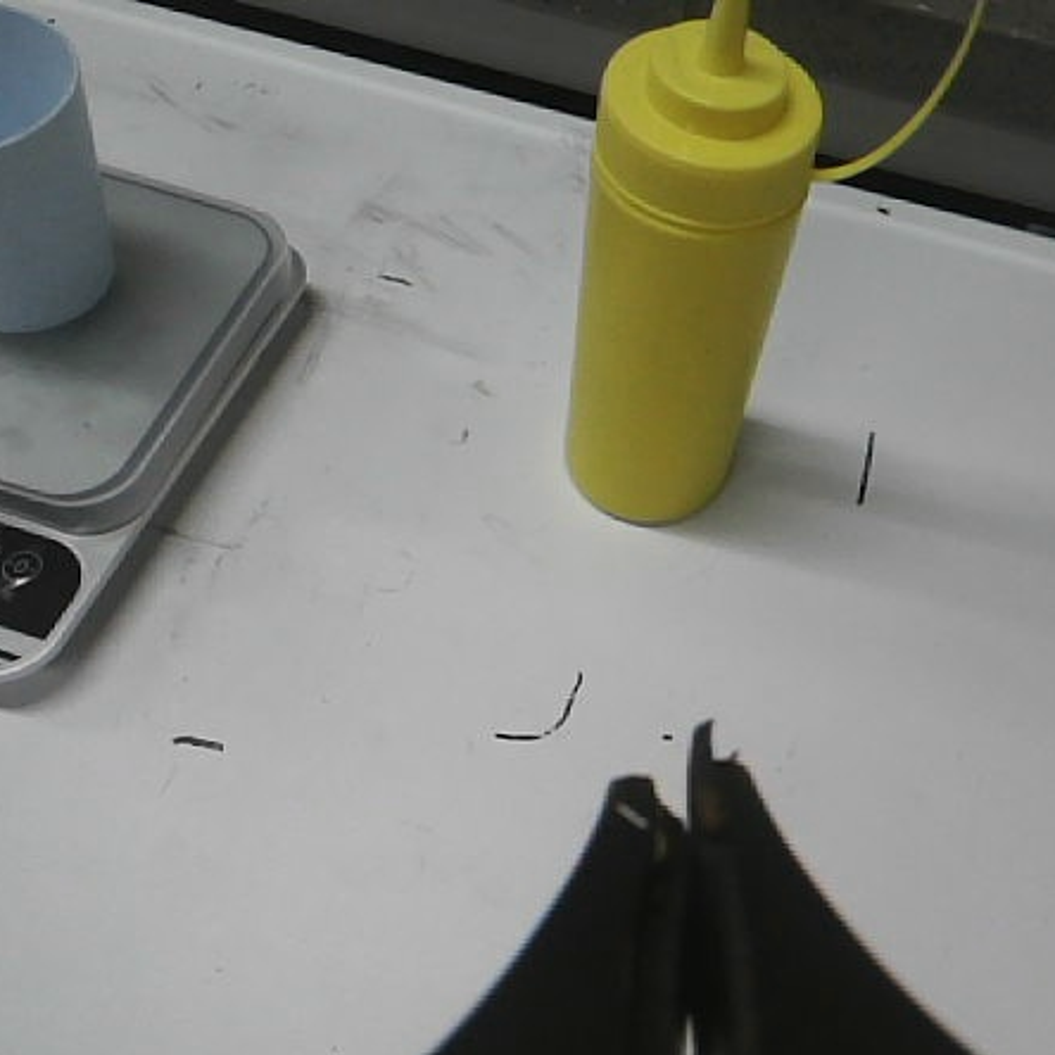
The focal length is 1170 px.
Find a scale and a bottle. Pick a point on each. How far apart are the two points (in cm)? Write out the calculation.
Scale: at (53, 440), depth ≈ 38.1 cm
Bottle: at (706, 131), depth ≈ 30.6 cm
Offset across the image ≈ 22.1 cm
Depth offset = 38.1 − 30.6 = 7.5 cm
Distance = √(offset across the image² + depth offset²) = √(22.1² + 7.5²) = 23.3 cm
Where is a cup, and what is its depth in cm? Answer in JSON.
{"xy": [10, 238], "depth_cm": 35.9}
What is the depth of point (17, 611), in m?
0.36
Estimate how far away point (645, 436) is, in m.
0.40
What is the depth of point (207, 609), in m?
0.40
